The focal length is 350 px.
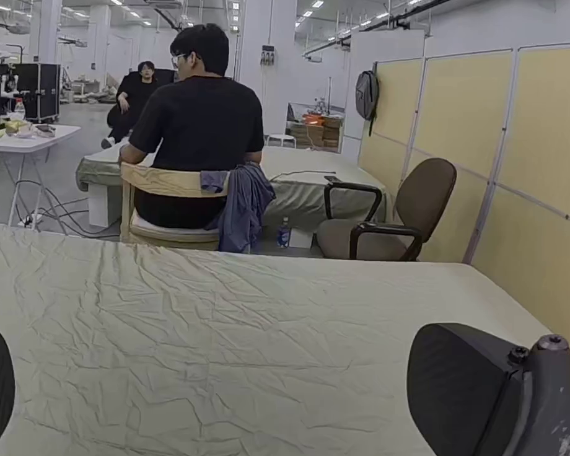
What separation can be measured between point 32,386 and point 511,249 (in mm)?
1765

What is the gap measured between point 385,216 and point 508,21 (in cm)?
593.6

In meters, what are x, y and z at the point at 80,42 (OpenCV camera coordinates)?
(-4.320, -3.903, 5.874)

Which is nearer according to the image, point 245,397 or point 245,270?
point 245,397

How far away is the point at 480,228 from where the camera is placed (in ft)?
5.490

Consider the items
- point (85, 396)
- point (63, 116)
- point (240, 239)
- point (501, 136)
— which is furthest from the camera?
point (63, 116)

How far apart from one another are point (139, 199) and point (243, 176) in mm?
448

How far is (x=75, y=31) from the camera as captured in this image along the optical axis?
19.638 ft

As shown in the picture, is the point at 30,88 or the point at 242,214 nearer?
the point at 242,214

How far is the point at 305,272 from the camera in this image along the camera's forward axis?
1105mm

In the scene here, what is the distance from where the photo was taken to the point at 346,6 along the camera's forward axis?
6.851m

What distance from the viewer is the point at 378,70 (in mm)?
3064

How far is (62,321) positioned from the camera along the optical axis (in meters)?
0.677

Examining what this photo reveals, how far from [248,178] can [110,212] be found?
54.09 inches

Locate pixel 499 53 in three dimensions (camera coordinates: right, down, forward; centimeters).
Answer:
(117.4, -82.0, 149.0)

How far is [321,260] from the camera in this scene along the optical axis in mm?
1203

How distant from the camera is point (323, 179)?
2.219 m

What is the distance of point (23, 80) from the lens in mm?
4636

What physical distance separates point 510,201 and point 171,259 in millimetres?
1485

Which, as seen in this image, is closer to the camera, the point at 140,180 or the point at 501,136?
the point at 140,180

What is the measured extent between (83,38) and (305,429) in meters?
8.406

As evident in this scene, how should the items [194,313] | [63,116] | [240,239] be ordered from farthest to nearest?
[63,116], [240,239], [194,313]

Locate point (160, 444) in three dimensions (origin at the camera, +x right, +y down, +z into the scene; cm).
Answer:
(-18.0, 36.4, 48.9)
